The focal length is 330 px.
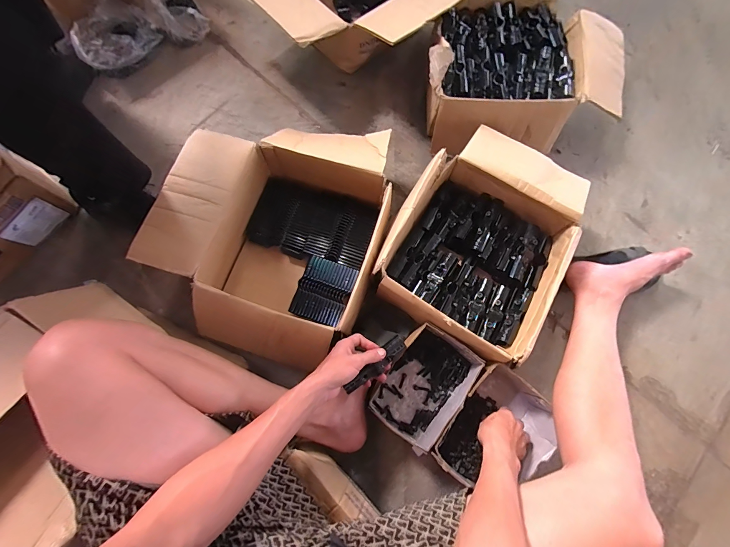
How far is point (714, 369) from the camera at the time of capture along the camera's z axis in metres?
0.686

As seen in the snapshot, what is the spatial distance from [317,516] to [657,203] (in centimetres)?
99.2

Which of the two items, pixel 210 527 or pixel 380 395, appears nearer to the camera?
pixel 210 527

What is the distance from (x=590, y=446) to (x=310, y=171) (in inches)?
27.08

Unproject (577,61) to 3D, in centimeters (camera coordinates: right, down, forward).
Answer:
(48.9, -48.8, 75.2)

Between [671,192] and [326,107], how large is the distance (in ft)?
2.901

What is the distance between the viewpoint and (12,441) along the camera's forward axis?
0.423 m

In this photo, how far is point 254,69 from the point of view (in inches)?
34.72

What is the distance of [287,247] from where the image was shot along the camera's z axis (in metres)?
0.717

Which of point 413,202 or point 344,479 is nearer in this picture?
point 344,479

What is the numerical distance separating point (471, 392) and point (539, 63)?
75.7 centimetres

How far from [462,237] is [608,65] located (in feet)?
1.766

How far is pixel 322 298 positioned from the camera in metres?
0.688

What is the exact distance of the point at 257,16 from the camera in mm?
964

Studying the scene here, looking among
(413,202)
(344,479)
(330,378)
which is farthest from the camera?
(413,202)

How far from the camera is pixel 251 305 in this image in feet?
1.931

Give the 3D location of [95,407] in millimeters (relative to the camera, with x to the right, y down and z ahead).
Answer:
(-301, 150, 365)

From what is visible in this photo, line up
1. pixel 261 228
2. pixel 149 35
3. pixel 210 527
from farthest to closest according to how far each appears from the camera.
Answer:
pixel 149 35
pixel 261 228
pixel 210 527

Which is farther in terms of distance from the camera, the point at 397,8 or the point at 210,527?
the point at 397,8

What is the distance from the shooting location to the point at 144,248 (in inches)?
22.86

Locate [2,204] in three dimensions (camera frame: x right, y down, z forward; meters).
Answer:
(-0.670, -0.127, 0.605)

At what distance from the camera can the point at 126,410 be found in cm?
37.9

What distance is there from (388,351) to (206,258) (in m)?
0.374
